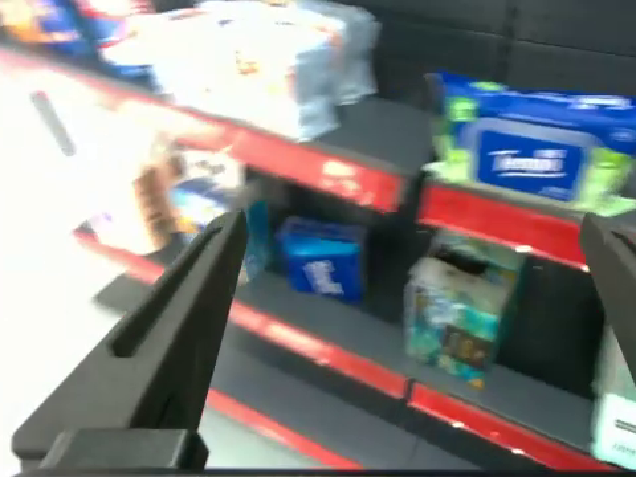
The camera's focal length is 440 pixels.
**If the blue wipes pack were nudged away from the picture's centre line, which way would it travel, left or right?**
right

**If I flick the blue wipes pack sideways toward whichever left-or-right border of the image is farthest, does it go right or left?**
left

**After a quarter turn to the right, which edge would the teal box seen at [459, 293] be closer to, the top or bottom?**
bottom

